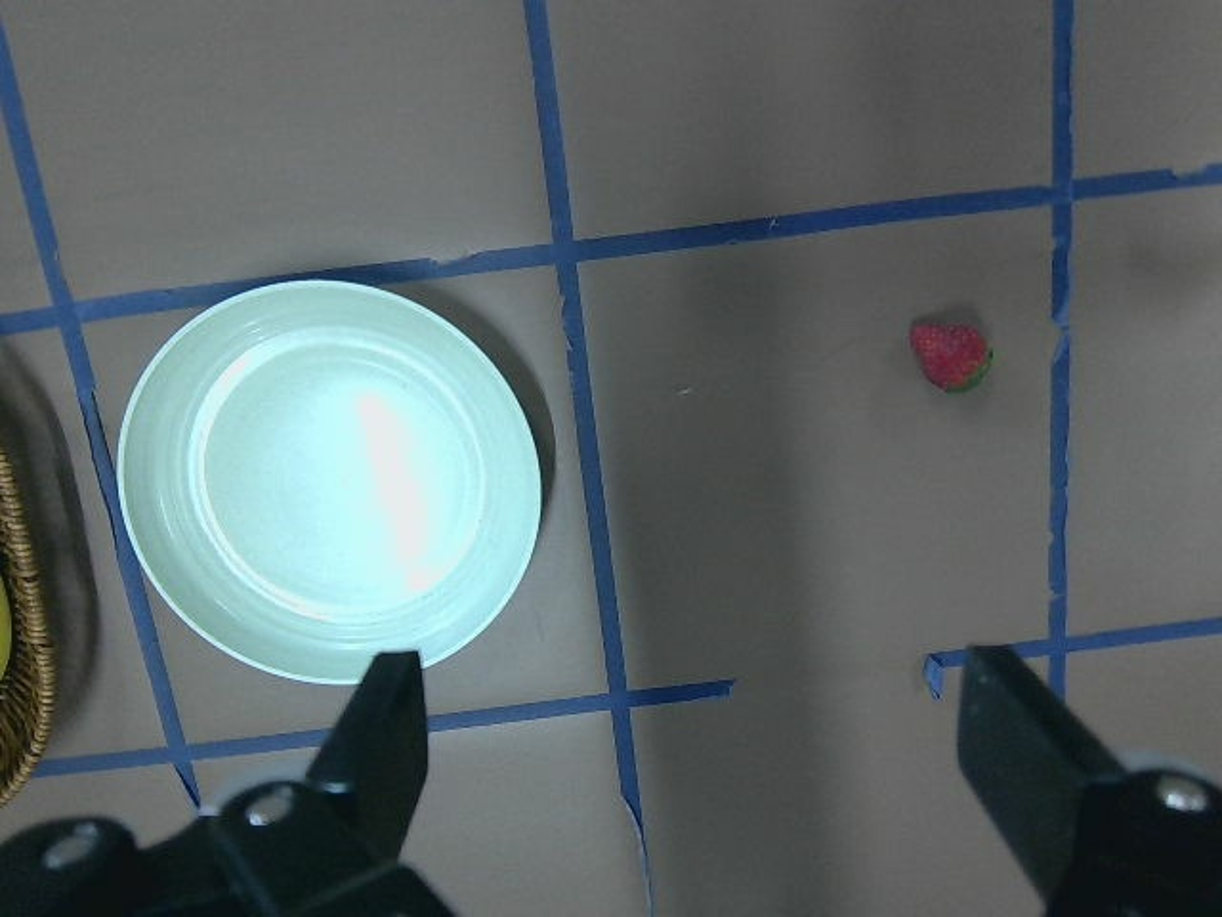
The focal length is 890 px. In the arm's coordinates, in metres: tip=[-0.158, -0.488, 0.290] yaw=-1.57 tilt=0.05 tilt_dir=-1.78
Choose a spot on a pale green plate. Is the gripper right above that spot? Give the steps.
Pale green plate: pixel (329, 459)
Where the gripper would land: (631, 407)
Offset right in the image: about -0.149 m
Offset up in the image: about -0.021 m
Image right, in the arm's axes = (cos(yaw), sin(yaw)) = (cos(-1.57), sin(-1.57)) = (0.001, -1.000)
Image up, in the arm's axes = (-sin(yaw), cos(yaw)) = (1.000, 0.001)
Move = offset right * image right + offset up * image up = -0.149 * (0.001, -1.000) + (-0.021) * (1.000, 0.001) = (-0.021, 0.149) m
Target = tip + move = (-0.158, -0.488) + (-0.021, 0.149) = (-0.179, -0.339) m
Length of the move = sqrt((-0.021)^2 + 0.149^2) = 0.150 m
Lined up (within 0.02 m)? 0.150 >= 0.02, so no
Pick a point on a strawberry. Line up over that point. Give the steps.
Strawberry: pixel (951, 352)
Where the gripper would land: (631, 407)
Offset right in the image: about 0.148 m
Offset up in the image: about 0.027 m
Image right, in the arm's axes = (cos(yaw), sin(yaw)) = (cos(-1.57), sin(-1.57)) = (0.001, -1.000)
Image up, in the arm's axes = (-sin(yaw), cos(yaw)) = (1.000, 0.001)
Move = offset right * image right + offset up * image up = 0.148 * (0.001, -1.000) + 0.027 * (1.000, 0.001) = (0.027, -0.148) m
Target = tip + move = (-0.158, -0.488) + (0.027, -0.148) = (-0.131, -0.636) m
Length of the move = sqrt(0.027^2 + (-0.148)^2) = 0.150 m
Lined up already (within 0.02 m)? 0.150 >= 0.02, so no
